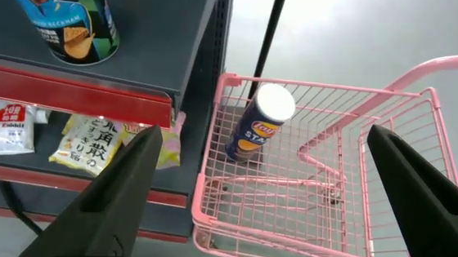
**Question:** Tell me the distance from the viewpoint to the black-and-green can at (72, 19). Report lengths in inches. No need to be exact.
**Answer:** 9in

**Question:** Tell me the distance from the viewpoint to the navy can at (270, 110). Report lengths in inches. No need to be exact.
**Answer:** 17in

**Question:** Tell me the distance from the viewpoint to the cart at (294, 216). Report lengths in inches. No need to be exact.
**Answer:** 47in

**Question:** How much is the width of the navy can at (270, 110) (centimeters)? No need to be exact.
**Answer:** 6cm

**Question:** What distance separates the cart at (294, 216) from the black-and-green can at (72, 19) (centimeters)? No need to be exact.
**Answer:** 112cm

